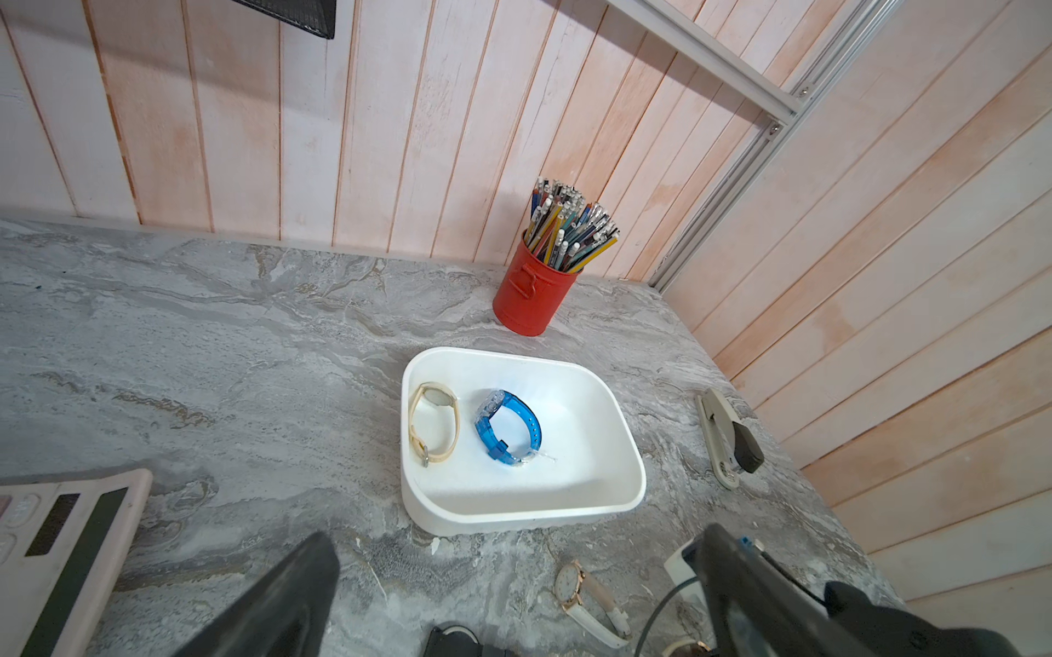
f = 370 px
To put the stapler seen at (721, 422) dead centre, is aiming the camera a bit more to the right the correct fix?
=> Yes
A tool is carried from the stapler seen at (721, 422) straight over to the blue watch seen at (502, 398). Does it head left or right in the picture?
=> Left
